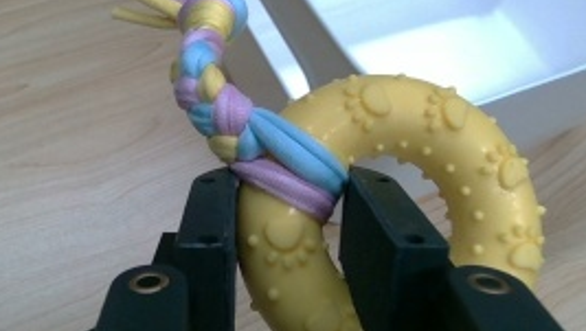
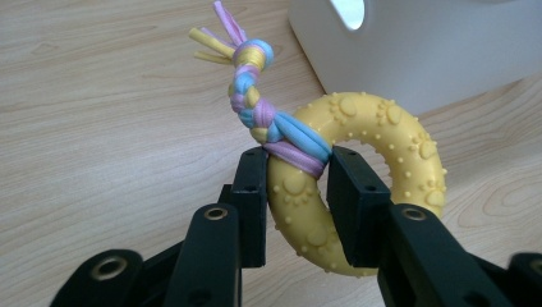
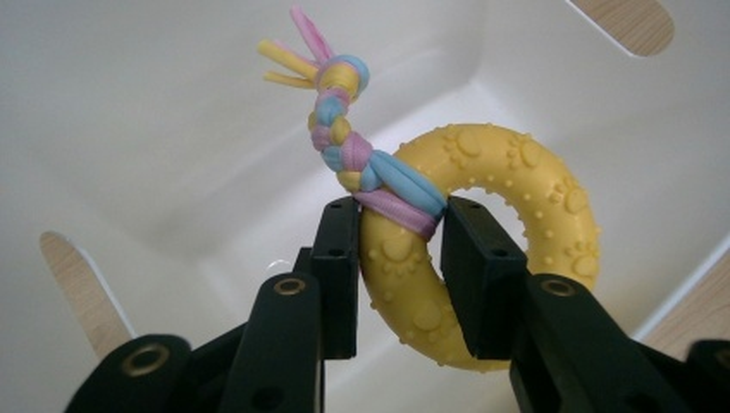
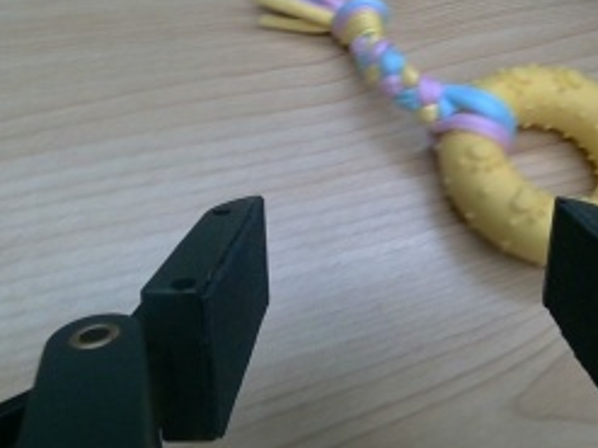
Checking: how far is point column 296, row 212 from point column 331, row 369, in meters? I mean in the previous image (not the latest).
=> 0.099 meters
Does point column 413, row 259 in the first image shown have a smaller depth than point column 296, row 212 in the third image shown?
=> Yes
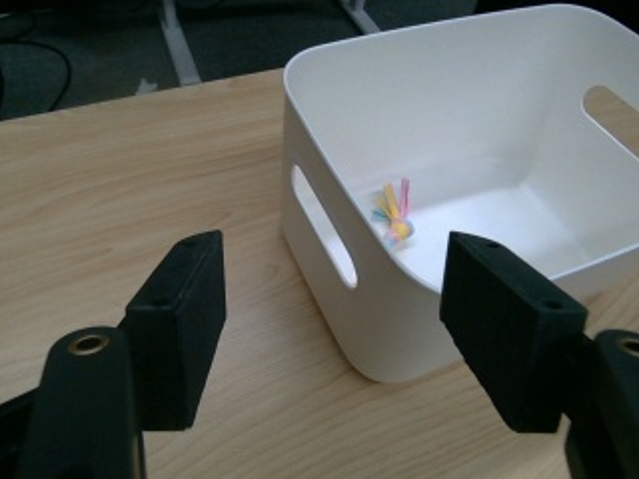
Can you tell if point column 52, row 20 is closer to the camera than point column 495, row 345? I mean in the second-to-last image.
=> No
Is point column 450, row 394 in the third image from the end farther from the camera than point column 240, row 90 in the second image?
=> Yes
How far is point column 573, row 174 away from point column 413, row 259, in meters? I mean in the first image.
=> 0.354 meters
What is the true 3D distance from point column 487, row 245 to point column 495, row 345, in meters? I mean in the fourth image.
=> 0.031 meters
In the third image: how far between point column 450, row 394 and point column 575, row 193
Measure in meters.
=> 0.174 meters
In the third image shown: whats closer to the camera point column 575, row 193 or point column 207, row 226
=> Point column 575, row 193
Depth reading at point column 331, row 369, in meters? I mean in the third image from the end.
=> 0.221 meters
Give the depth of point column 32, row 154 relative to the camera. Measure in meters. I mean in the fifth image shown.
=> 0.377 meters
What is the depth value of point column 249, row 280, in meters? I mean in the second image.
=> 0.208 meters
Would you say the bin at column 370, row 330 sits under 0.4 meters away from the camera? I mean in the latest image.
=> Yes
